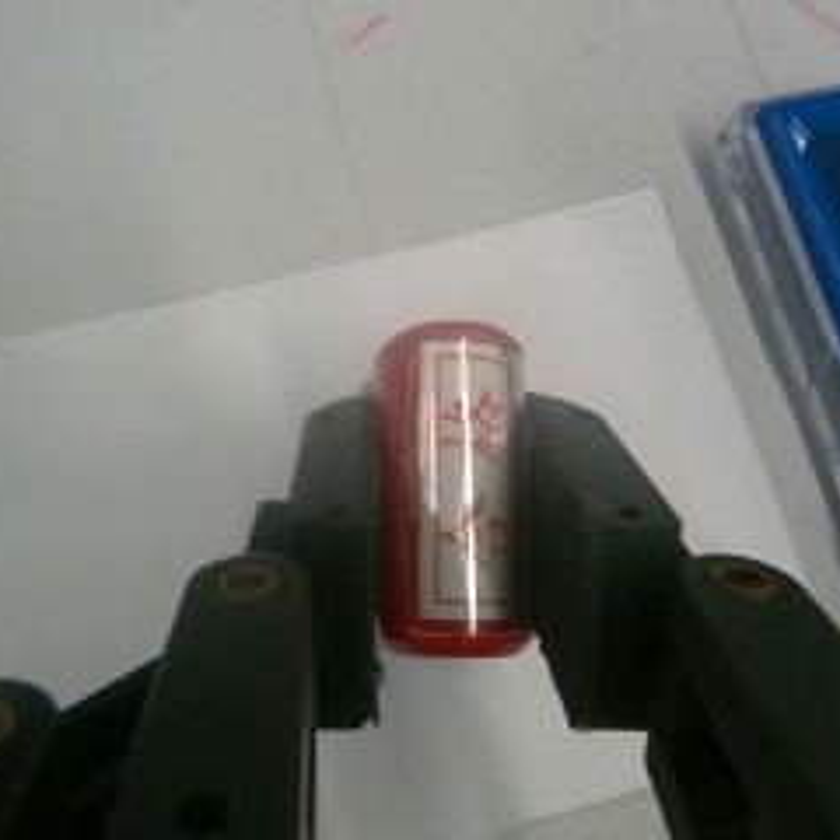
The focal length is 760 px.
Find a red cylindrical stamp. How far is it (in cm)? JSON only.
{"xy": [456, 610], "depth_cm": 8.6}
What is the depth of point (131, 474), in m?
0.14
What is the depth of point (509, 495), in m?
0.09
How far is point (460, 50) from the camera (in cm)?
16.3
